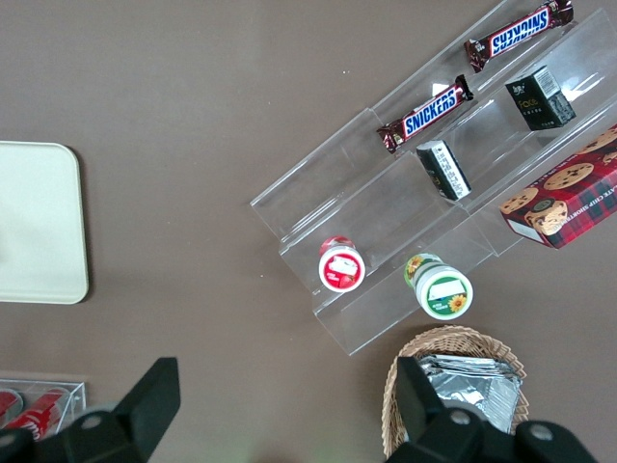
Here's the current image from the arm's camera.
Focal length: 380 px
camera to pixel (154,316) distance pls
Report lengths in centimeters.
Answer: Around 62.4 centimeters.
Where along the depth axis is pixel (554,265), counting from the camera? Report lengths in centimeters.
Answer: 60.7 centimeters.
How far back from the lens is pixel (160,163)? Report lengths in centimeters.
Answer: I'd estimate 57.3 centimeters.
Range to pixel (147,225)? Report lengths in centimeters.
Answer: Approximately 59.2 centimeters.
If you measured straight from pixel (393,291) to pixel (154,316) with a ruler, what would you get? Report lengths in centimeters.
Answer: Estimated: 38.4 centimeters.
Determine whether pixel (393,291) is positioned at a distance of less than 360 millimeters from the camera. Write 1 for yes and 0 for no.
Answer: 0
